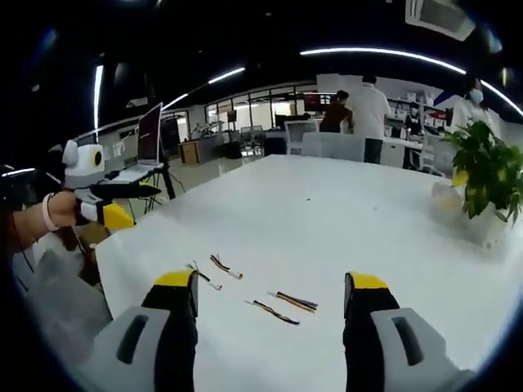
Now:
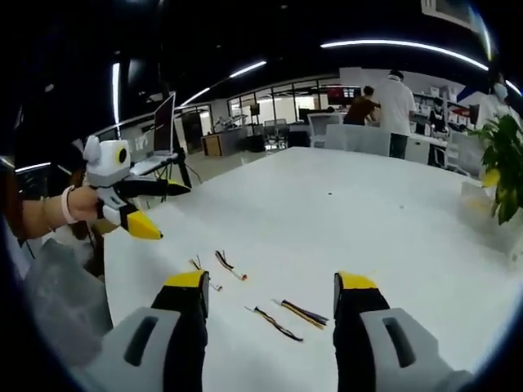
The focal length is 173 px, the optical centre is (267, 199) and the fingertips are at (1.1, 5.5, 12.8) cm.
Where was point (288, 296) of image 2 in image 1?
[281, 289]
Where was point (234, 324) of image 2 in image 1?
[237, 316]
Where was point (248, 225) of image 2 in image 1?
[237, 230]
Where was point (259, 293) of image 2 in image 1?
[256, 288]
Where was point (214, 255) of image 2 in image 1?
[209, 259]
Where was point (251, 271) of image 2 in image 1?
[246, 270]
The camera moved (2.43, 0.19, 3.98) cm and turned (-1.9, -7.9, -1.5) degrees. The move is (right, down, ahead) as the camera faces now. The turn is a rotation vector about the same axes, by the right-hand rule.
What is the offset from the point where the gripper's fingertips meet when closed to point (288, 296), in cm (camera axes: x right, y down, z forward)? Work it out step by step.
Match in image 1: (281, 289)
Lens distortion: too large to triangulate
Depth by eye ~ 21.2 cm
Right of the camera ~ 2.9 cm
Down from the camera ~ 13.6 cm
Offset = (right, down, depth) - fingertips = (2.9, 13.6, 21.2) - (1.1, 5.5, 12.8) = (1.8, 8.1, 8.4) cm
Would the fingertips close on that exact spot? no
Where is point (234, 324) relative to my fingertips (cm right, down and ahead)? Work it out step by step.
Match in image 1: (237, 316)
Lens distortion: large, but it has little effect on this depth
With the camera's turn undone = (237, 316) rotated by (1.9, 7.9, 1.5) degrees = (259, 306)
Parallax in x = 259 - 234 = 25 px
Pixels from centre = 259 - 267 = -8 px
Depth = (focal length * move right - pixels from centre * move ahead) / parallax = (173 * 2.43 - (-8) * 3.98) / 25 = (420.39 - (-31.84)) / 25 = 452.23 / 25 = 18.1 cm
Right of the camera ~ -4.3 cm
Down from the camera ~ 16.5 cm
Offset = (right, down, depth) - fingertips = (-4.3, 16.5, 18.1) - (1.1, 5.5, 12.8) = (-5.4, 11.0, 5.3) cm
Would the fingertips close on that exact spot? no
